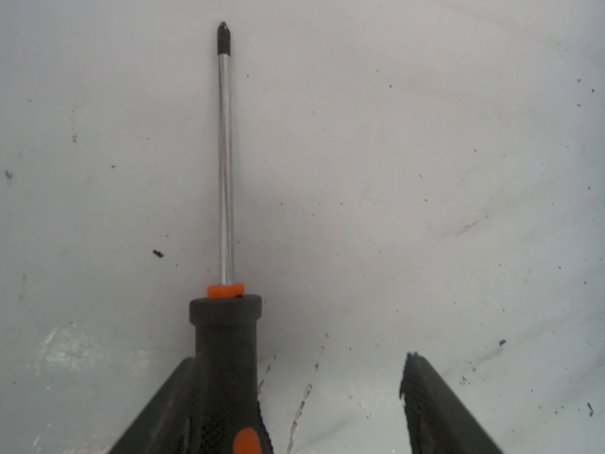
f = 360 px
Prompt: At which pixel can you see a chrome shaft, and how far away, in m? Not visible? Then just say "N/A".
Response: (226, 154), 0.14 meters

